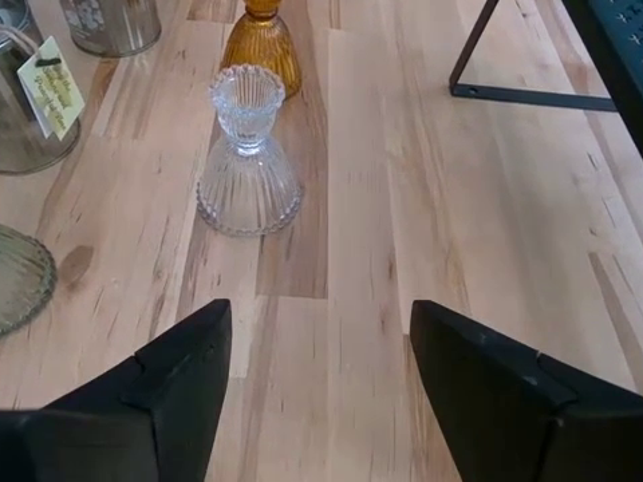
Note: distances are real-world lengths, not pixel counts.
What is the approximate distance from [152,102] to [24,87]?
11.1 centimetres

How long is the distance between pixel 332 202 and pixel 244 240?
0.225 feet

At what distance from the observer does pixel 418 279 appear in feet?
0.930

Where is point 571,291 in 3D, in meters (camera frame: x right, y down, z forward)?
(0.163, 0.033, 0.295)

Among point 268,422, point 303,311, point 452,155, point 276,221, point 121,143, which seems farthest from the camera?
point 452,155

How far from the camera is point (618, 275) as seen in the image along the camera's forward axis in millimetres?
307

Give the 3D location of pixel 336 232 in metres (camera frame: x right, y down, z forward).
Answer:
(0.010, -0.006, 0.293)

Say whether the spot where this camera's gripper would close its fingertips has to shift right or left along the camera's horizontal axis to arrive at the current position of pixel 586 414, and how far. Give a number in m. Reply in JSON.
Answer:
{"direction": "right", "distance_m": 0.032}

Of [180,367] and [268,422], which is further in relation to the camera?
[268,422]

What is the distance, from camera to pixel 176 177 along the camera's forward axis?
0.299m

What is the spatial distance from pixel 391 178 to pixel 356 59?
0.139 m

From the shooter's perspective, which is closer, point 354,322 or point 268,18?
point 354,322

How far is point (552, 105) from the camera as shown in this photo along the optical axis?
39.4cm

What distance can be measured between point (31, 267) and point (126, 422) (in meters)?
0.232

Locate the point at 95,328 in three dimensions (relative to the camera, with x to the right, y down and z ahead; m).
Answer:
(-0.129, 0.050, 0.235)

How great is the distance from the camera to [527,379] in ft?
0.222

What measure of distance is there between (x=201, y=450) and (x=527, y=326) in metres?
0.248

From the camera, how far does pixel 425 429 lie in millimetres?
235

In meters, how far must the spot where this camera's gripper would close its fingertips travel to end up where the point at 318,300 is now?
0.157

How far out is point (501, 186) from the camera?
33.6cm

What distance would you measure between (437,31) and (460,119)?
0.124m

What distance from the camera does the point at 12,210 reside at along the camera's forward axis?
26.6 cm

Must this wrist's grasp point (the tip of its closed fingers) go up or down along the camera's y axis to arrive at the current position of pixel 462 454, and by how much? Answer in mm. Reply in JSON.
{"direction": "down", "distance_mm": 22}

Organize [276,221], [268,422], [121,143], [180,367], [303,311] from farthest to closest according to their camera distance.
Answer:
1. [121,143]
2. [276,221]
3. [303,311]
4. [268,422]
5. [180,367]

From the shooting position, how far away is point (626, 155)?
373mm

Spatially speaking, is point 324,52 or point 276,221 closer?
point 276,221

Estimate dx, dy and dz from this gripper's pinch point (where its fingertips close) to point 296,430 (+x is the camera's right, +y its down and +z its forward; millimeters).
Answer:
(-15, 80, 115)
